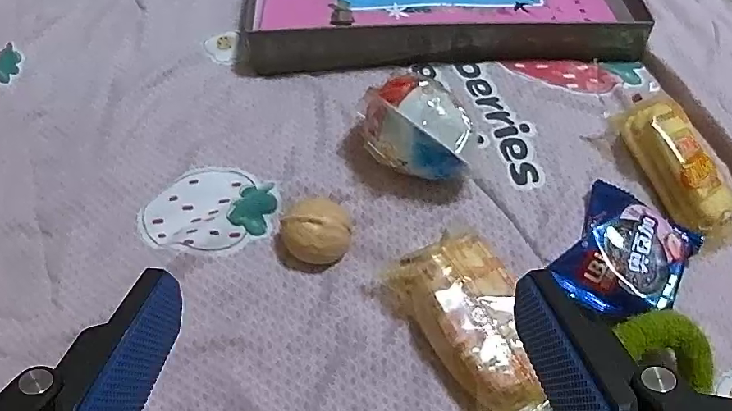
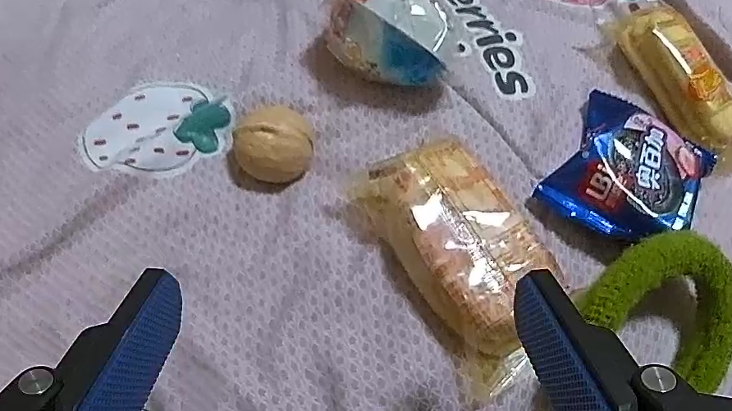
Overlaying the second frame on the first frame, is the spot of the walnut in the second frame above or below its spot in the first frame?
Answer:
Above.
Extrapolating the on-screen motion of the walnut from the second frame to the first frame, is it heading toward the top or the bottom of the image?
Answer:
The bottom.
